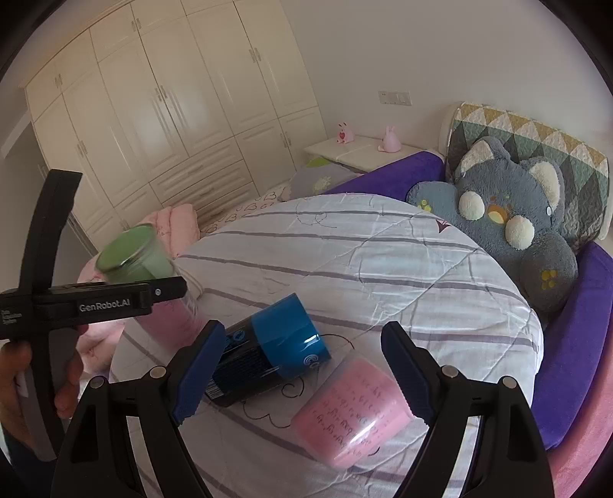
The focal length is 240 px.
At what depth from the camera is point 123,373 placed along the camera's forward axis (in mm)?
241

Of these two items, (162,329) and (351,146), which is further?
(351,146)

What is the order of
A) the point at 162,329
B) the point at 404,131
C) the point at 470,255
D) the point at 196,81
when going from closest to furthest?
the point at 162,329
the point at 470,255
the point at 404,131
the point at 196,81

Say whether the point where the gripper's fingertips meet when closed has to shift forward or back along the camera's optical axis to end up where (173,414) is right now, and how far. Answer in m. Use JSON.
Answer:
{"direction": "back", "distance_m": 0.073}

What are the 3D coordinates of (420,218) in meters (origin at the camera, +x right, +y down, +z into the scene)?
(0.170, -0.064, 0.305)

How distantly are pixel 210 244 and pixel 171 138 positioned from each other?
5.382 feet

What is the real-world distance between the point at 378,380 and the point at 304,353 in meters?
0.06

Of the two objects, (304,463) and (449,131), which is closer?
(304,463)

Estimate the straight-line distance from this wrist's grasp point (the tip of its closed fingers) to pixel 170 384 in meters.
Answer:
0.08

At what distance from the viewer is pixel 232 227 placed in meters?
0.44

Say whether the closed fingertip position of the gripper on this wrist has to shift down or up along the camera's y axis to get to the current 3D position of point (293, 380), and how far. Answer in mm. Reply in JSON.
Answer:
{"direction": "down", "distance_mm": 70}

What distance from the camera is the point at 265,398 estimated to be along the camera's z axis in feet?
0.61

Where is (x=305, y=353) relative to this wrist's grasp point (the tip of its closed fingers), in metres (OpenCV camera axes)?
(0.001, 0.030, 0.036)

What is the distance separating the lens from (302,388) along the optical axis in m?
0.19

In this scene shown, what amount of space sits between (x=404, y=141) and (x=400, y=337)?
4.712ft

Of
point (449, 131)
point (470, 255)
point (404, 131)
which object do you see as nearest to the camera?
point (470, 255)

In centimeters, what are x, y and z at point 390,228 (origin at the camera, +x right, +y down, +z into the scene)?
(12.0, -4.7, 30.5)

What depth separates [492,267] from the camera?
20.9 cm

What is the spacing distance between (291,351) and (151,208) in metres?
2.02

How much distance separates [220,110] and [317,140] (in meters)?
0.91

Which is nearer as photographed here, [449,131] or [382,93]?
[449,131]

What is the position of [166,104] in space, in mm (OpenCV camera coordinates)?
(-1046, -1214, 1287)

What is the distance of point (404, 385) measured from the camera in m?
0.08

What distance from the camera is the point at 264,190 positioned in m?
2.02

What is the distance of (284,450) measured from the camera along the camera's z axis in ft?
0.48

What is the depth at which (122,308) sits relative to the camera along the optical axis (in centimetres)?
11.1

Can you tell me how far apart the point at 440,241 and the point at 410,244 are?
0.04m
